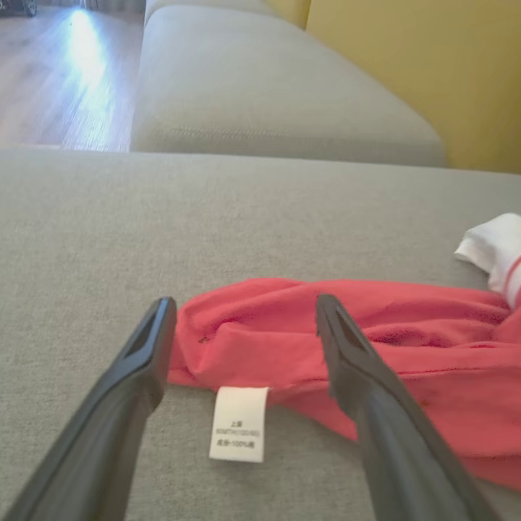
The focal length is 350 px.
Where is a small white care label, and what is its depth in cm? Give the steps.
Location: (239, 433)
Edge pixels: (236, 461), (240, 388)
Apparent span = √((240 - 236)² + (461 - 388)²) = 73 px
Physical span ≈ 3.0 cm
Distance from the camera = focal length × physical span / apparent span = 350 × 3.0 / 73 = 14.4 cm
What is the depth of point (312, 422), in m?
0.177
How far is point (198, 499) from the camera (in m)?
0.150
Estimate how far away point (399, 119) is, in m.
0.644
